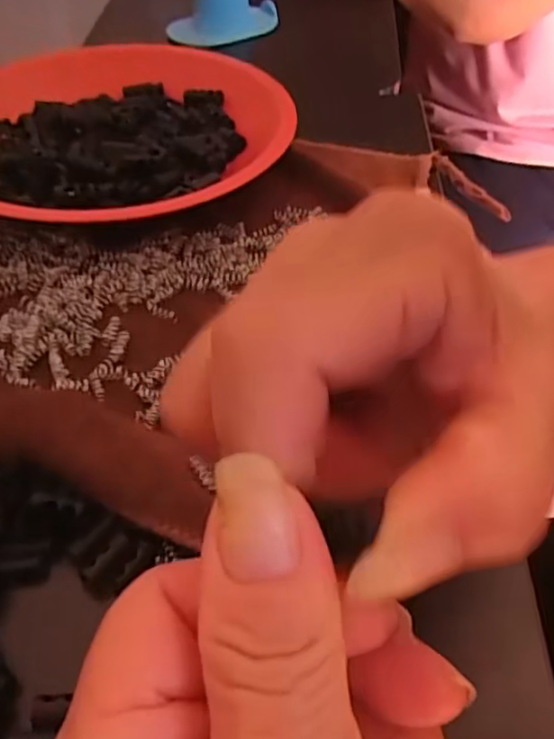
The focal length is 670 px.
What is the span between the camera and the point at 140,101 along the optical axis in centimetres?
42.0

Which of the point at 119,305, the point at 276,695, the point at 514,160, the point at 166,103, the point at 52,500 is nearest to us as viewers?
the point at 276,695

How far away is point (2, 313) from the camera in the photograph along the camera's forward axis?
0.969 feet

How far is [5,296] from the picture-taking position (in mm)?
303

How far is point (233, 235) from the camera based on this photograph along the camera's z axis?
0.33 meters

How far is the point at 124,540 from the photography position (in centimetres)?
21.7

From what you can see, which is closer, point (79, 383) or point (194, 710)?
point (194, 710)

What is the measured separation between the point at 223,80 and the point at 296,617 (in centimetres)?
36.8

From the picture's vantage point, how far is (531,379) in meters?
0.13

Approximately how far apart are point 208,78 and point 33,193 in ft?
0.47

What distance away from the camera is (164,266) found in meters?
0.31

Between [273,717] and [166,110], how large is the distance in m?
0.38

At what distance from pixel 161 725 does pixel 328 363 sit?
0.07m

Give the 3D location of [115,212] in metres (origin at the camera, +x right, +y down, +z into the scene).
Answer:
(-0.070, -0.068, 0.299)

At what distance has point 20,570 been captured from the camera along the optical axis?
214 millimetres

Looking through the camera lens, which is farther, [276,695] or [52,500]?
[52,500]

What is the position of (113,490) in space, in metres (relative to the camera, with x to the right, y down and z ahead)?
(-0.053, 0.040, 0.218)

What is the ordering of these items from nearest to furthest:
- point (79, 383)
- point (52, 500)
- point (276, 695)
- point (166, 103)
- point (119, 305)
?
point (276, 695) < point (52, 500) < point (79, 383) < point (119, 305) < point (166, 103)

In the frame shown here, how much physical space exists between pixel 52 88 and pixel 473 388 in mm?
382

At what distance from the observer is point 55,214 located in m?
0.30

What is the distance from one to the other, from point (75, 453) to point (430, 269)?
0.14 metres

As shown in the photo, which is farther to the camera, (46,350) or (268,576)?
(46,350)

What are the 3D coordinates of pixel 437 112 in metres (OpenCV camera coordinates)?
(0.185, -0.296, 0.787)
